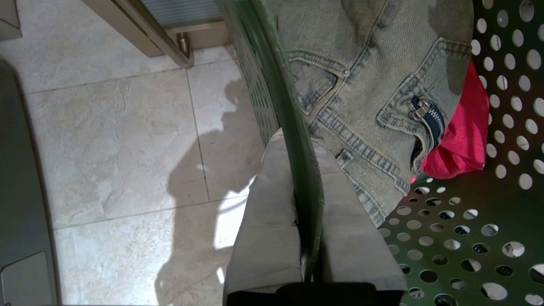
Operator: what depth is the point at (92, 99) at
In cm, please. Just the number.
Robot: 76.0
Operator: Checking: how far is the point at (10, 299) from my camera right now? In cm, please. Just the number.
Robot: 59.2
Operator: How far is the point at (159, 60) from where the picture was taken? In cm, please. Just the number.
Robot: 76.3
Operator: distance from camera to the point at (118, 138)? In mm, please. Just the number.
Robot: 751
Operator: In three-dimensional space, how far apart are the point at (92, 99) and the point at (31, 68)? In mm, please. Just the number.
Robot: 194
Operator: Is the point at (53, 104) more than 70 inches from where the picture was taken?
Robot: no
